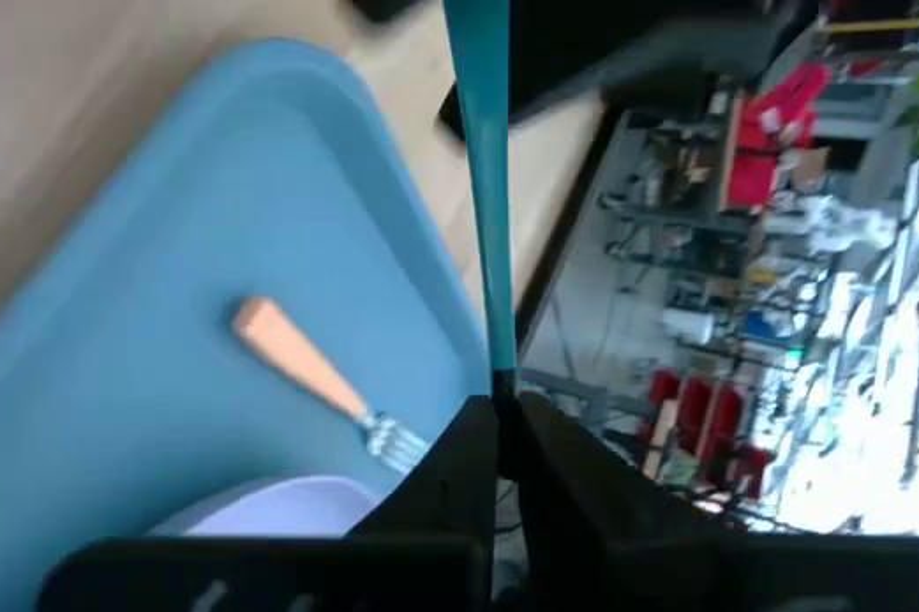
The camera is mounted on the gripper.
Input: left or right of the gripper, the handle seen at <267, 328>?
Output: left
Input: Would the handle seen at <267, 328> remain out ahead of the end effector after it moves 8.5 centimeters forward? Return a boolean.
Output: true
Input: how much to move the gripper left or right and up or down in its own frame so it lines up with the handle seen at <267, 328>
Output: left by 7.9 centimeters, down by 2.7 centimeters
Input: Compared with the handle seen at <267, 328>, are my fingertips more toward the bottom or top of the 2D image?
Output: bottom
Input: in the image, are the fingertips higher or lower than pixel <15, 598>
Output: higher
